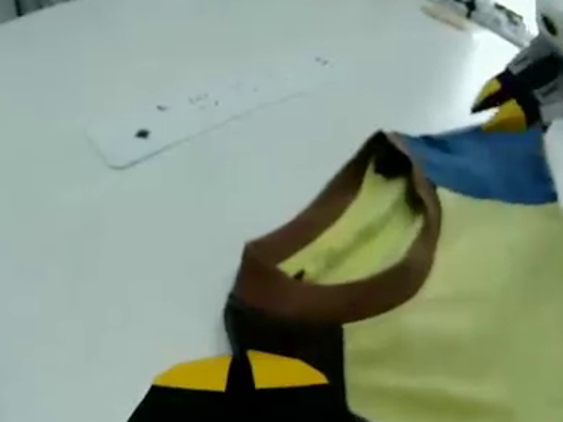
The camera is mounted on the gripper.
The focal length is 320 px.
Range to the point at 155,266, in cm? roughly 14.8 cm
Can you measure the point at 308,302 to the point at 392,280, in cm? roughly 4.6 cm
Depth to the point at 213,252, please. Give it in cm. roughly 15.9 cm
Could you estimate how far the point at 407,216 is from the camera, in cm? roughly 18.3 cm
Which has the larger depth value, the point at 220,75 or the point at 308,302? the point at 220,75
